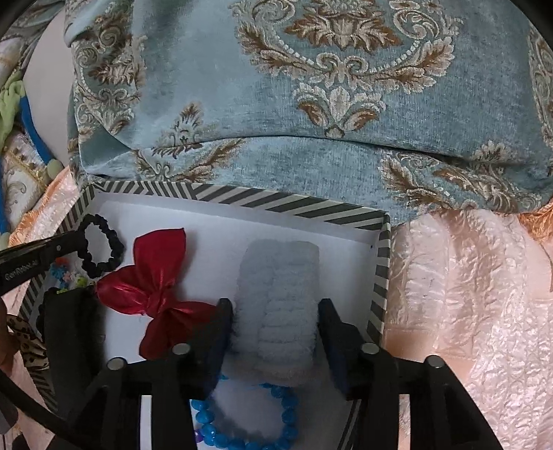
What's the camera's distance to the surface at (135, 203)? Answer in a sentence.
Answer:
The surface at (135, 203) appears at a camera distance of 217 mm.
Kindly provide the distance between the surface at (428, 207) and the surface at (306, 196). Answer in a sentence.
Answer:
A straight line from the surface at (428, 207) to the surface at (306, 196) would be 96 mm long.
Estimate depth: the surface at (428, 207). Answer in a sentence.
Answer:
The surface at (428, 207) has a depth from the camera of 145 mm.
Find which of the surface at (306, 196) and the surface at (247, 160) lies farther from the camera. Answer in a sentence.
Answer:
Of the surface at (306, 196) and the surface at (247, 160), the one with the larger depth is the surface at (247, 160).
Please report the distance between the lens and the surface at (210, 77). Answer in a sentence.
Answer:
Along the camera's viewing axis, the surface at (210, 77) is 200 mm out.
